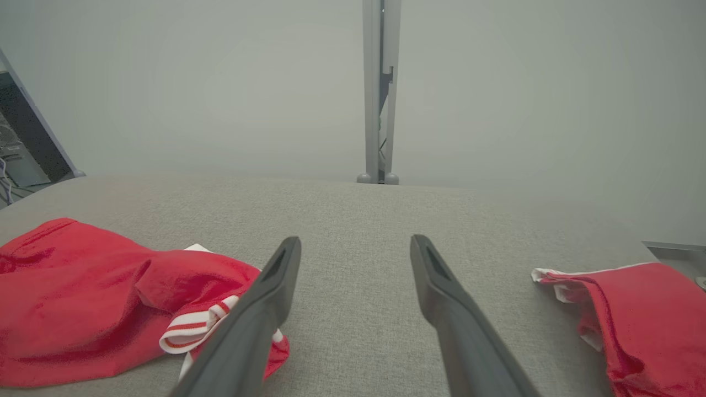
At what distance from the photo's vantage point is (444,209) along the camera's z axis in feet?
1.27

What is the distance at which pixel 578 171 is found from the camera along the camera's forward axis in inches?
26.11

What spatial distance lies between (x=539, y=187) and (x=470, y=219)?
0.48 meters

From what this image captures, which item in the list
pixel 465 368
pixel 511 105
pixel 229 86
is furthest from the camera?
pixel 229 86

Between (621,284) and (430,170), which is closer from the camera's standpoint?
(621,284)

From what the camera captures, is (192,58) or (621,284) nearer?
(621,284)

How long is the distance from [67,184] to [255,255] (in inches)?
20.51

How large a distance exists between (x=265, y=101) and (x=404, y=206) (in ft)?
1.60

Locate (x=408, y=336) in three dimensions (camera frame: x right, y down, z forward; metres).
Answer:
(0.048, 0.098, 0.229)

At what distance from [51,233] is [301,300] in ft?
1.13

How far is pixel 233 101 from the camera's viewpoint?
684 millimetres

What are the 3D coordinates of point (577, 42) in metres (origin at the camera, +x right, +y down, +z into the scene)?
(0.441, -0.349, 0.511)

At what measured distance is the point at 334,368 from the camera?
0.21 m

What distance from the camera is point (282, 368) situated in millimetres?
212

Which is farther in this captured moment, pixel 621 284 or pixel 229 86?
pixel 229 86

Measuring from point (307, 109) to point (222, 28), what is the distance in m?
0.24

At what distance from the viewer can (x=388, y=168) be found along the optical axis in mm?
752

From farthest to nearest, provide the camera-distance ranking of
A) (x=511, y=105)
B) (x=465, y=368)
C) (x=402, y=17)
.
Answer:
(x=511, y=105) > (x=402, y=17) > (x=465, y=368)

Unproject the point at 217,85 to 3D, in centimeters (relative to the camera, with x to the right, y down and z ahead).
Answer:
(-33.5, -33.3, 66.5)

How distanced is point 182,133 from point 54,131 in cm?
44.6

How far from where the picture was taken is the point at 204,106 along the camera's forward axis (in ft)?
2.30

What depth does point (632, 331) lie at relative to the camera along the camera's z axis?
175 millimetres

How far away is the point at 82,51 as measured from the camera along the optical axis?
0.64 meters
